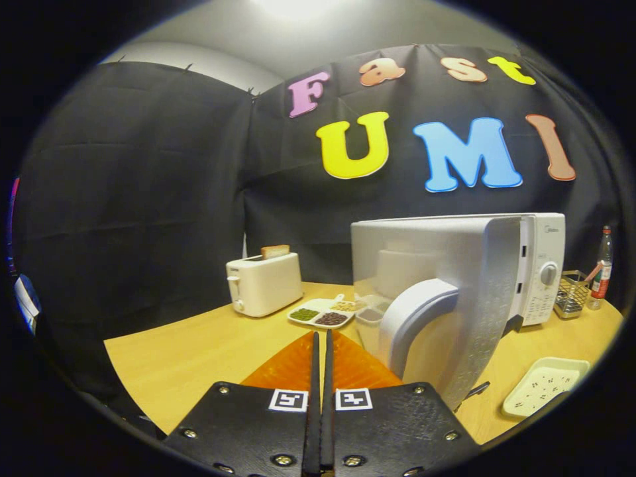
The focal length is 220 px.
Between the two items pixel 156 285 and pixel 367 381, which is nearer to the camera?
pixel 367 381

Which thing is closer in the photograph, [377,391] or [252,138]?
[377,391]

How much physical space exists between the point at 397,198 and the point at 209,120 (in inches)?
41.31

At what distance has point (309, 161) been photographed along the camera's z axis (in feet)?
2.828

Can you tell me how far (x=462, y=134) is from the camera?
0.528 metres

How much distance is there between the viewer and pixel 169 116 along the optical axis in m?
0.696

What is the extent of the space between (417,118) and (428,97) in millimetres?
137

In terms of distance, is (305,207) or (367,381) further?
(305,207)

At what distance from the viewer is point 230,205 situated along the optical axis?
0.991 metres

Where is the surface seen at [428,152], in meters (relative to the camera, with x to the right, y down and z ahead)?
(0.366, -0.339, 0.610)

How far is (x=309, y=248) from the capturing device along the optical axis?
872mm

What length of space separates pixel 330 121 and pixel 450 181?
57.2cm

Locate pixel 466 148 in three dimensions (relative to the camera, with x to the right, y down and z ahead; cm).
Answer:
(48.1, -34.9, 52.9)

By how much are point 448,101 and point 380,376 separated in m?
0.919

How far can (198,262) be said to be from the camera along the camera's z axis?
0.853 meters

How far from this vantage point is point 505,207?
18.65 inches

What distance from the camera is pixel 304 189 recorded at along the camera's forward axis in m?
0.873
